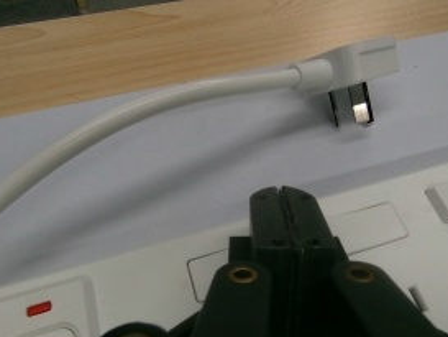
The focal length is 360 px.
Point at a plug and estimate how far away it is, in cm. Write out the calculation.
Position in the image: (361, 61)
Edges: (341, 47), (356, 121)
Apparent size = √((356 − 341)² + (121 − 47)²) = 76 px
Real size ≈ 3.3 cm
Depth = focal length × real size / apparent size = 360 × 3.3 / 76 = 15.6 cm
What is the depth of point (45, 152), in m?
0.108
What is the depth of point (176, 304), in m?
0.106
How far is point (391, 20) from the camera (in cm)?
25.1
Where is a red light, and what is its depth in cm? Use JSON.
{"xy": [41, 308], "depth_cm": 10.1}
